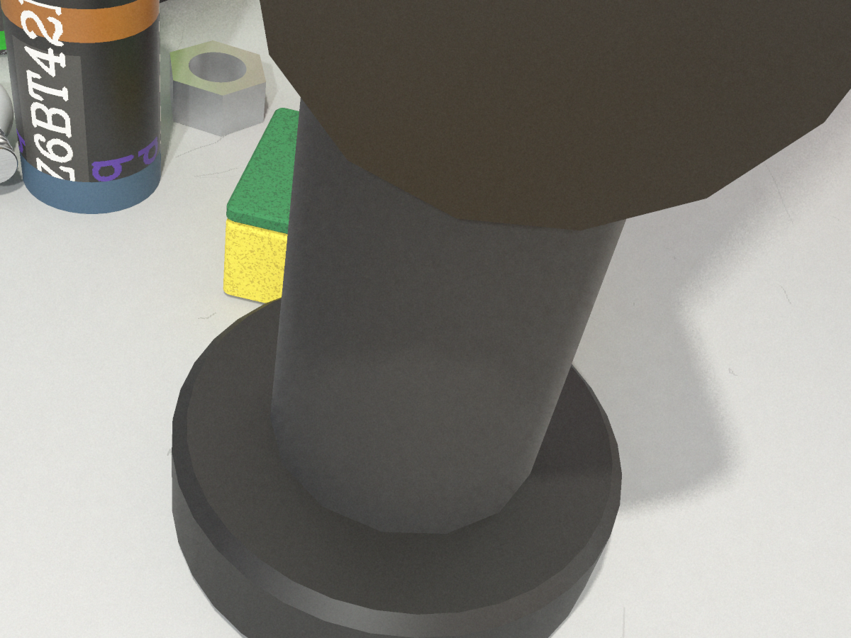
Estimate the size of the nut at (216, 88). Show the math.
Physical span ≈ 3.9 cm
Edges: (170, 88), (265, 88)
Span in the image = 265 - 170 = 95 px
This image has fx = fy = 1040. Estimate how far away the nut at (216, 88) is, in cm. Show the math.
Depth = focal length · physical span / span in the image = 1040 · 3.9 / 95 = 42.7 cm
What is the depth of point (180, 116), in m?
0.440
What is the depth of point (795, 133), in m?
0.169
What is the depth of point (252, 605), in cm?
26.2
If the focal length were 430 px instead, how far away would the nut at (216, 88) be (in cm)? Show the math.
Depth = focal length · physical span / span in the image = 430 · 3.9 / 95 = 17.7 cm
